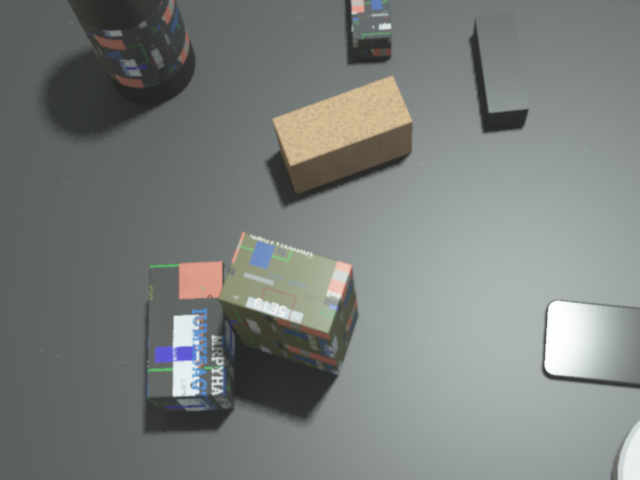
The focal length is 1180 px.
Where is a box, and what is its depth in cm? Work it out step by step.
Position in the image: (189, 338)
Endpoints: (188, 263), (191, 410)
Span in pixels = √((191 − 188)² + (410 − 263)²) = 147 px
Physical span ≈ 13.2 cm
Depth = focal length × physical span / span in pixels = 1180 × 13.2 / 147 = 106.0 cm
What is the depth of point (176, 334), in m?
1.018
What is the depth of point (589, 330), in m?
1.062
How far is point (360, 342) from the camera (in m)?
1.081
